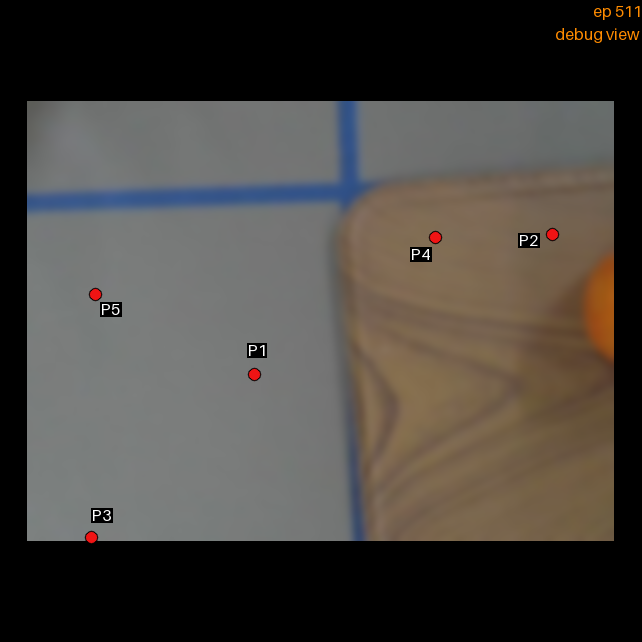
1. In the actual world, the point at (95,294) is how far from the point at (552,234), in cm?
24.9 centimeters
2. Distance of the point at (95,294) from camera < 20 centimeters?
No
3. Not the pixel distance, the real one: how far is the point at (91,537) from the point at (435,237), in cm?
24.6 centimeters
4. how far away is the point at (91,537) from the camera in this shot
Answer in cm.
37.1 centimeters
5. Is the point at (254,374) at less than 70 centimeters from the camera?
Yes
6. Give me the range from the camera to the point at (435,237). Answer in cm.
38.0 centimeters
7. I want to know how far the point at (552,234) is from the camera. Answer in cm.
38.3 centimeters
